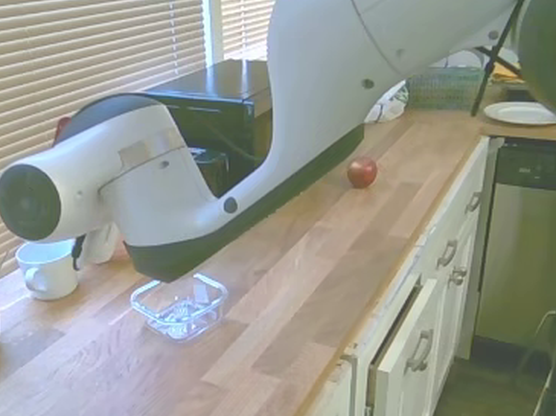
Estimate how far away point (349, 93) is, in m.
0.431
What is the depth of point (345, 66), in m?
0.415
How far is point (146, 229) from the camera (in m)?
0.556
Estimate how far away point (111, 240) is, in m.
0.771
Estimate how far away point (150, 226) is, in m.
0.554
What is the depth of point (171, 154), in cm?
55.7
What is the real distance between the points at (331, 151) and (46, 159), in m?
0.251
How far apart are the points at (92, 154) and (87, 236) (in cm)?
19.6
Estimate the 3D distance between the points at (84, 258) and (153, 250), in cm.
20.3
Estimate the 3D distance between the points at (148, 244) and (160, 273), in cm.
3.1
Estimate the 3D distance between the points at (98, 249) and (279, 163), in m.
0.323
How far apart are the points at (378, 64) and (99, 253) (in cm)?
43.7
